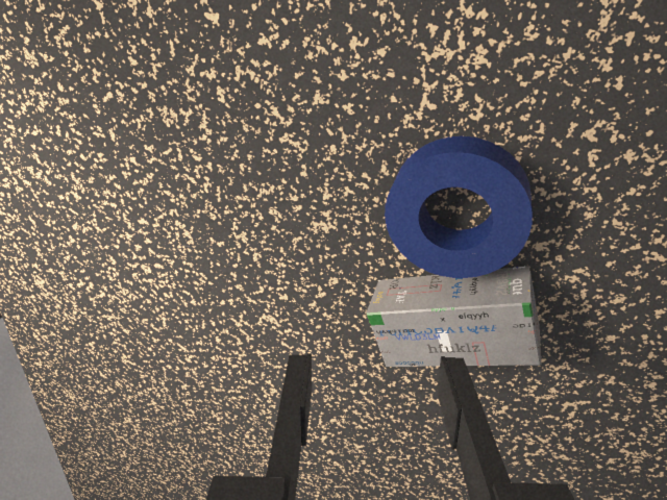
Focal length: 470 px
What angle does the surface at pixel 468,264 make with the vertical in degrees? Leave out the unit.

90

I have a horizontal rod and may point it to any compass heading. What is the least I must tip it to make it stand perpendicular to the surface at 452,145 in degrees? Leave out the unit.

0

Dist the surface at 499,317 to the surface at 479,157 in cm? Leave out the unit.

7.4

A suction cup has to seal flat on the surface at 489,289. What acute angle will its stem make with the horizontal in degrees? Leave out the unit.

0

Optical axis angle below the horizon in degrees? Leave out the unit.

52

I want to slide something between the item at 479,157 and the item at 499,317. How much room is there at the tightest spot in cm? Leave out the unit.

0.9

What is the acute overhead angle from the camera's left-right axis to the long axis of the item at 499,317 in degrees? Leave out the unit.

20

